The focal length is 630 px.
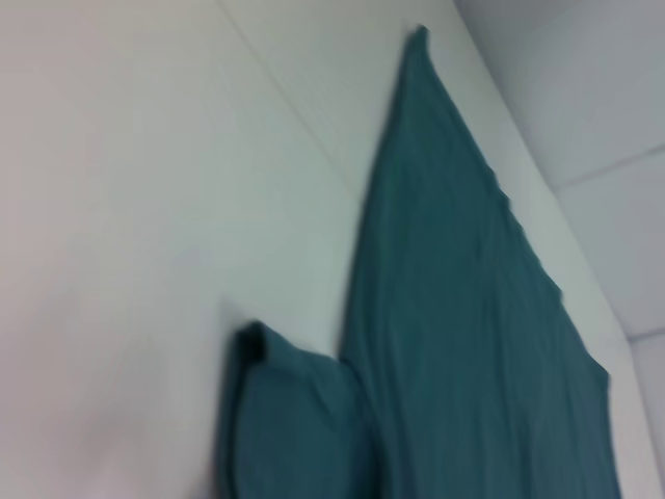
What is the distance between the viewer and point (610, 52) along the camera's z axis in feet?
2.873

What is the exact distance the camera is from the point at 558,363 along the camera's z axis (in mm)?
676

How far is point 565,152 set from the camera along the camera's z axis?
0.983 m

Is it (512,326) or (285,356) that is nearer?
(285,356)

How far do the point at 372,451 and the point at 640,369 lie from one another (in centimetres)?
101.8

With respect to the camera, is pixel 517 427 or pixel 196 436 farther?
pixel 517 427

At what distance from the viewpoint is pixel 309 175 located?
355 mm

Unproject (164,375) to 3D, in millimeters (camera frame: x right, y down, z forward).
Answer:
(-55, 41, 216)

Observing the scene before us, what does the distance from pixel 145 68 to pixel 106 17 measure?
24 millimetres

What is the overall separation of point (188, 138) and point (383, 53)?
12.50 inches

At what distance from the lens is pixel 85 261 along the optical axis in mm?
204

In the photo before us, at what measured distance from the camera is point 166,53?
279 mm

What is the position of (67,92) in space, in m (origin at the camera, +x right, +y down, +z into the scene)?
(-0.090, -0.056, 0.222)

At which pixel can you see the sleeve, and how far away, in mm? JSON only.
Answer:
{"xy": [296, 417], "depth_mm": 267}

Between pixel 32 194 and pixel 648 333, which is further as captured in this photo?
pixel 648 333

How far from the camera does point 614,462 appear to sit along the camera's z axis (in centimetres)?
73.4

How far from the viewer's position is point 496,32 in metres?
0.884

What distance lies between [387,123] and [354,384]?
0.247 meters
